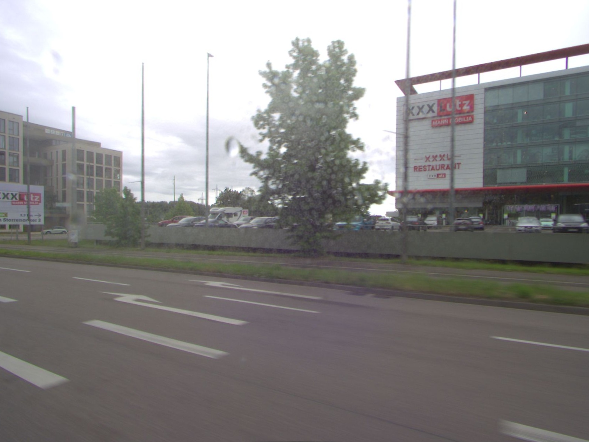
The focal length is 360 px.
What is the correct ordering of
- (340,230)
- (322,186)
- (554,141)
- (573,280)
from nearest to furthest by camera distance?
(573,280), (322,186), (340,230), (554,141)

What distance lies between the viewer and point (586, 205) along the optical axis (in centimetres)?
5574

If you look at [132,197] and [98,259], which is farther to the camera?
[132,197]

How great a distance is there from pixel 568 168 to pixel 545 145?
514 cm

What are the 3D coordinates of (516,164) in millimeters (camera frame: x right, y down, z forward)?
(38145, -9317, 62252)

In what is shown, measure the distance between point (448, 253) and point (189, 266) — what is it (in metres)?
13.0

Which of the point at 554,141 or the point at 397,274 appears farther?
the point at 554,141

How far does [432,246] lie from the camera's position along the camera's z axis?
1906cm

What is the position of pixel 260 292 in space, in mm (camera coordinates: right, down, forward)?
(-839, 1699, 8888)

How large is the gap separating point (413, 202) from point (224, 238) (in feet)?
173

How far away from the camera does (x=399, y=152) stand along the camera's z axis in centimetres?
7236

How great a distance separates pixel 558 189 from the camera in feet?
182

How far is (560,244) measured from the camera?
16265 millimetres

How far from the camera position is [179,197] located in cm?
6705

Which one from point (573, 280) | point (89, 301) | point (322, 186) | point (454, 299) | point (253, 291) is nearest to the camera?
point (89, 301)

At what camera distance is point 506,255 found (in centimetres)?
1734

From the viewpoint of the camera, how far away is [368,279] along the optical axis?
32.2ft

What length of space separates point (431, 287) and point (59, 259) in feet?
57.2

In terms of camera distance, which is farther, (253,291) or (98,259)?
(98,259)

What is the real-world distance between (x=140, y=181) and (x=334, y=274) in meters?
17.0

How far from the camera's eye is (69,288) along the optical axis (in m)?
9.35

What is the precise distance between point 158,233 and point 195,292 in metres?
23.0

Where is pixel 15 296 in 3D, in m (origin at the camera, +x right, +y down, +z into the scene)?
(-6.27, 1.63, 8.11)
